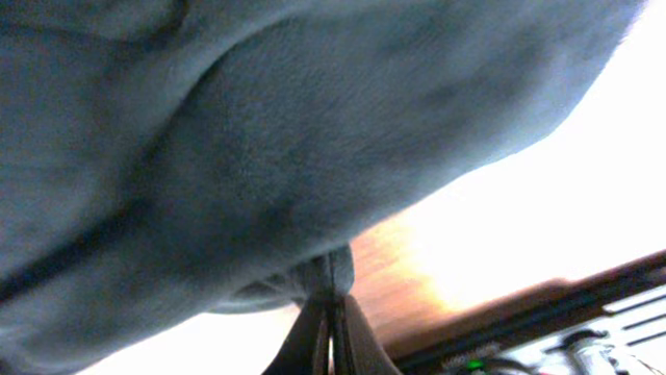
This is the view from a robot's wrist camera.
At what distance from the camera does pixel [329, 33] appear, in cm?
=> 16.6 cm
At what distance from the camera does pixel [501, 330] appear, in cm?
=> 26.0 cm
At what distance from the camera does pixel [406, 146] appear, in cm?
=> 18.9 cm
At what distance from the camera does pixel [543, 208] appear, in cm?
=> 22.1 cm
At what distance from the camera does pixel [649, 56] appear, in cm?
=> 17.9 cm
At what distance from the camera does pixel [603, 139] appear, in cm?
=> 20.0 cm
